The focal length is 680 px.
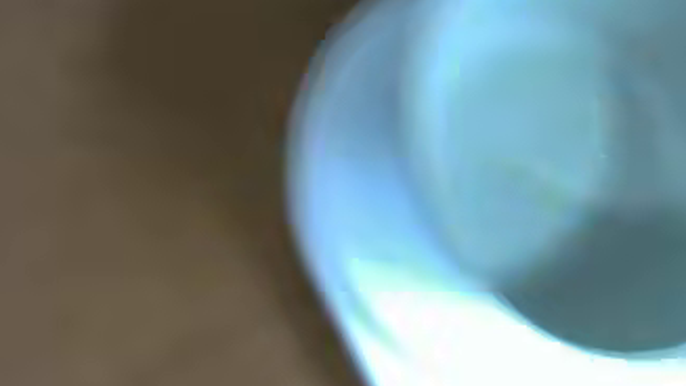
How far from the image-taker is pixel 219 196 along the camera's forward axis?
23.2cm

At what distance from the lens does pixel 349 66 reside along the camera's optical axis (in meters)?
0.219

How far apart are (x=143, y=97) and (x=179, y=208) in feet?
0.123

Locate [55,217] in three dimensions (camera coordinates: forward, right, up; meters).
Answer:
(0.224, -0.085, -0.008)

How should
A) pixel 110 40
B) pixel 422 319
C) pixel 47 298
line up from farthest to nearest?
pixel 110 40, pixel 47 298, pixel 422 319

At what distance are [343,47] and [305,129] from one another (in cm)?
3.0

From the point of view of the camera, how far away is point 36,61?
0.233m

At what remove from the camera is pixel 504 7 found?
198 millimetres

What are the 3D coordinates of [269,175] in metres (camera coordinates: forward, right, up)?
(0.237, -0.023, 0.005)

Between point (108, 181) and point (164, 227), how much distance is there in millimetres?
22

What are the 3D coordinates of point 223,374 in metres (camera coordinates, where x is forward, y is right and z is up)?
(0.220, -0.037, -0.058)

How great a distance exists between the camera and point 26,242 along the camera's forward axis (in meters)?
0.220

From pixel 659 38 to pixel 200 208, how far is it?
154mm

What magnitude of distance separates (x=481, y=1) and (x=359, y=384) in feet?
0.418

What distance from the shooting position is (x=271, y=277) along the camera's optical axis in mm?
229

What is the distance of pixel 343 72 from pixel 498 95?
49 millimetres

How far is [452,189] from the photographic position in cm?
19.7

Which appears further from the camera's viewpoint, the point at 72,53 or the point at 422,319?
the point at 72,53

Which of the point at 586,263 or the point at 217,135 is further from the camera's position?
the point at 217,135

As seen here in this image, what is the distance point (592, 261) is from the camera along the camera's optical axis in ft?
0.663

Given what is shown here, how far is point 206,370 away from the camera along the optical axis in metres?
0.220

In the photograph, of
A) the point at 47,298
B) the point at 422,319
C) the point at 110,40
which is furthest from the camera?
the point at 110,40
